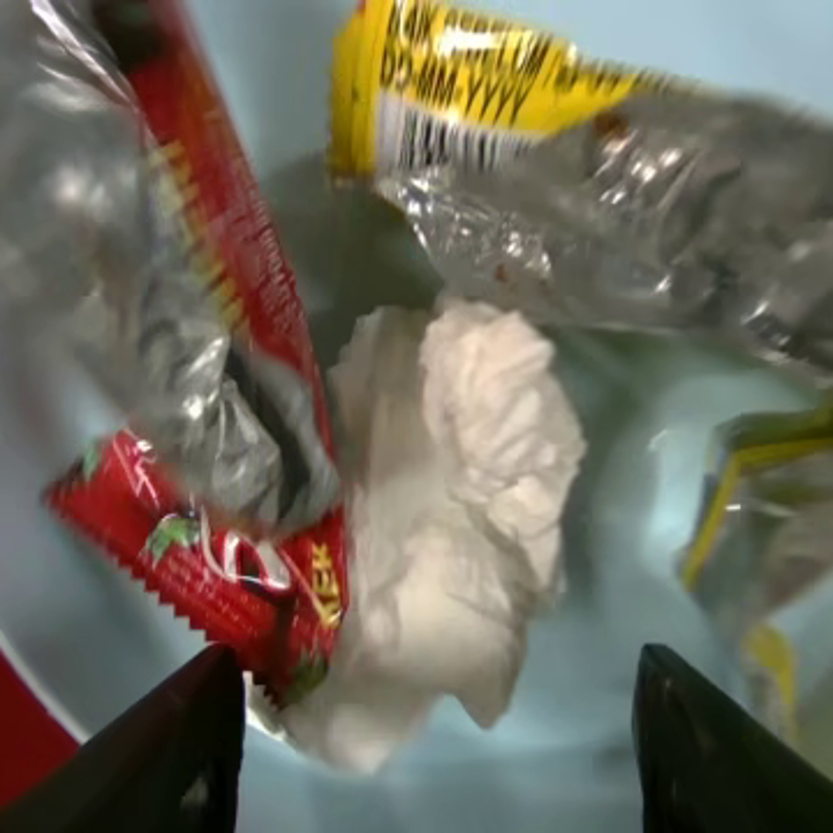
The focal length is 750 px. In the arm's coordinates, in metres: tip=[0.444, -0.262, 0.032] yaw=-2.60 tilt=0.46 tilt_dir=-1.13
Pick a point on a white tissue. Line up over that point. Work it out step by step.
White tissue: pixel (461, 431)
Spot straight below the gripper: (438, 684)
Offset right in the image: about 0.002 m
Offset up in the image: about 0.033 m
Image right, in the arm's axes = (cos(yaw), sin(yaw)) = (cos(-2.60), sin(-2.60)) = (-0.857, -0.516)
Image up, in the arm's axes = (-sin(yaw), cos(yaw)) = (0.516, -0.857)
Move = offset right * image right + offset up * image up = 0.002 * (-0.857, -0.516) + 0.033 * (0.516, -0.857) = (0.015, -0.029) m
New position = tip + move = (0.444, -0.262) + (0.015, -0.029) = (0.459, -0.291) m
Length of the move = sqrt(0.015^2 + (-0.029)^2) = 0.033 m
Lined up before the move (within 0.02 m)? 0.033 >= 0.02, so no
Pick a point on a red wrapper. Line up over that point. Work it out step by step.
Red wrapper: pixel (255, 591)
Spot straight below the gripper: (438, 684)
Offset right in the image: about -0.022 m
Offset up in the image: about 0.013 m
Image right, in the arm's axes = (cos(yaw), sin(yaw)) = (cos(-2.60), sin(-2.60)) = (-0.857, -0.516)
Image up, in the arm's axes = (-sin(yaw), cos(yaw)) = (0.516, -0.857)
Move = offset right * image right + offset up * image up = -0.022 * (-0.857, -0.516) + 0.013 * (0.516, -0.857) = (0.026, 0.000) m
New position = tip + move = (0.444, -0.262) + (0.026, 0.000) = (0.470, -0.262) m
Length of the move = sqrt(0.026^2 + 0.000^2) = 0.026 m
Lined up before the move (within 0.02 m)? 0.026 >= 0.02, so no
